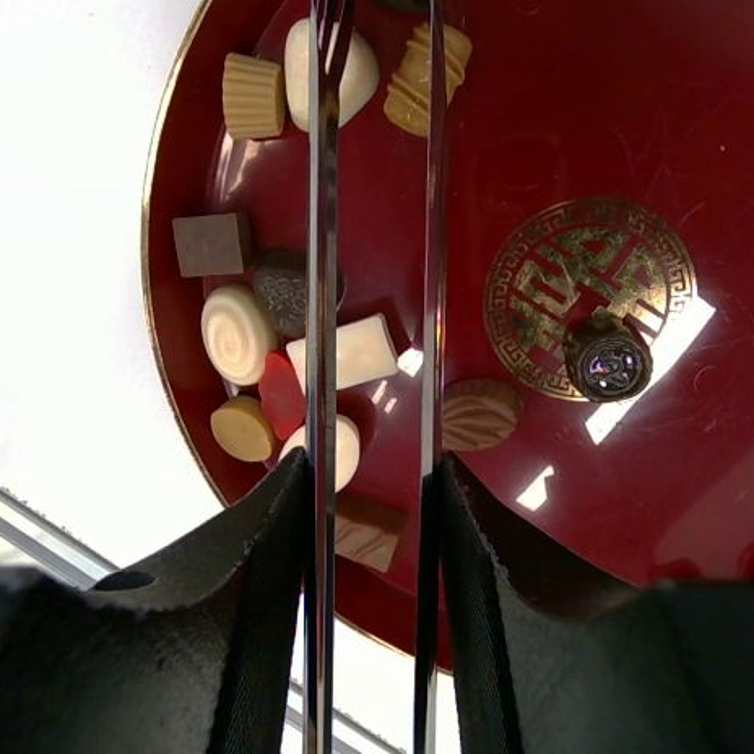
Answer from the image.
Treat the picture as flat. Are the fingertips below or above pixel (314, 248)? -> below
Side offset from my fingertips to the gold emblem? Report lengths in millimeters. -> 69 right
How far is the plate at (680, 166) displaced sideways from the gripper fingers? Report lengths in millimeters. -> 95 right
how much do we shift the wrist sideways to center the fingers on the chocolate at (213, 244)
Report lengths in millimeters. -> 56 left
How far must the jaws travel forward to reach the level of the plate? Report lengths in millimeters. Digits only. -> 98
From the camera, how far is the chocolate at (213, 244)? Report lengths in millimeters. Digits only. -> 216
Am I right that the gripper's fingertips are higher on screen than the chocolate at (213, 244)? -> no
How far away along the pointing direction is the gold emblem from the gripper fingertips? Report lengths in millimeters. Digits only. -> 88
